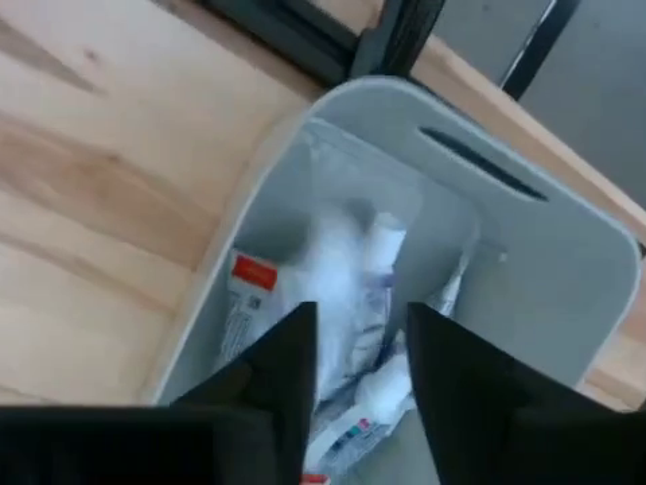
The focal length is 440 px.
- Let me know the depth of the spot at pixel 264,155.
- Depth: 17.5 centimeters.
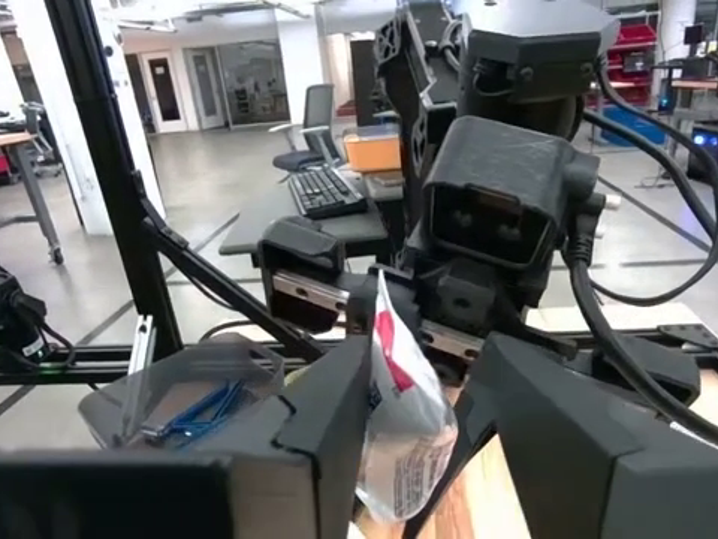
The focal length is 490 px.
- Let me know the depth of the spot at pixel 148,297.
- Depth: 65.0 centimeters.
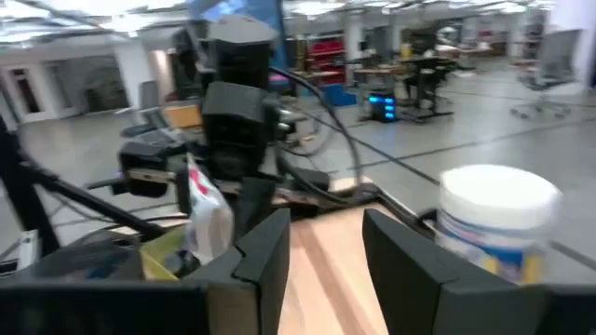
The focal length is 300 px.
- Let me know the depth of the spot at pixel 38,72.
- Depth: 490.0 centimeters.
